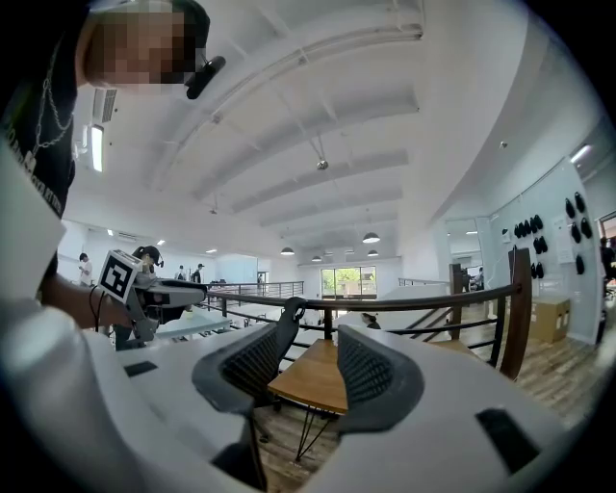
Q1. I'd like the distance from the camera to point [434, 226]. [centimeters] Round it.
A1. 261 cm

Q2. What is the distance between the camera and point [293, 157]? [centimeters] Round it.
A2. 276 cm

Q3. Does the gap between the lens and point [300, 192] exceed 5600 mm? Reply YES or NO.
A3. NO

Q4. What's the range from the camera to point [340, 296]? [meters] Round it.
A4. 6.01 m

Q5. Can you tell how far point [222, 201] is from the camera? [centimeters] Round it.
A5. 419 cm

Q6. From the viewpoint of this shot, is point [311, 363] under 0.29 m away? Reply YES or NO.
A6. NO

